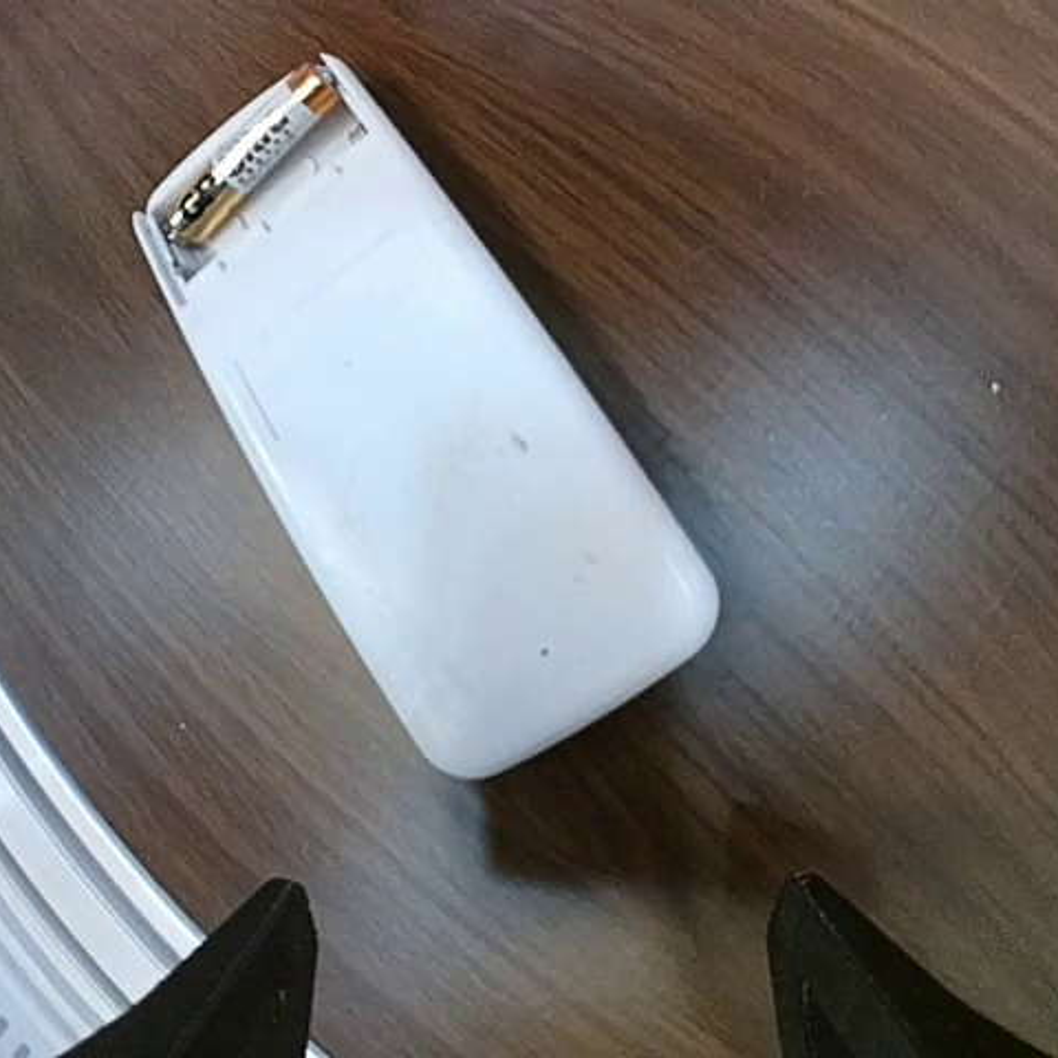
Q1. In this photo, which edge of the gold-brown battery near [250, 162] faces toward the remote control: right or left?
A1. Right.

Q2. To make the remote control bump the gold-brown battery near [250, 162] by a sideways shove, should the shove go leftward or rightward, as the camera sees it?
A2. Leftward.

